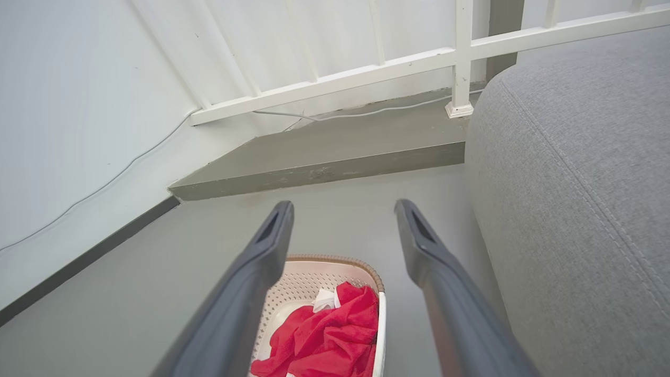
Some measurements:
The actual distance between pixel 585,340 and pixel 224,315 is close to 249 mm.
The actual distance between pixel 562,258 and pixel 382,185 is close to 519 mm.
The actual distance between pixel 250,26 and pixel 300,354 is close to 939 mm.
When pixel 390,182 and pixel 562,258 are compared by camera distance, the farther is pixel 390,182.
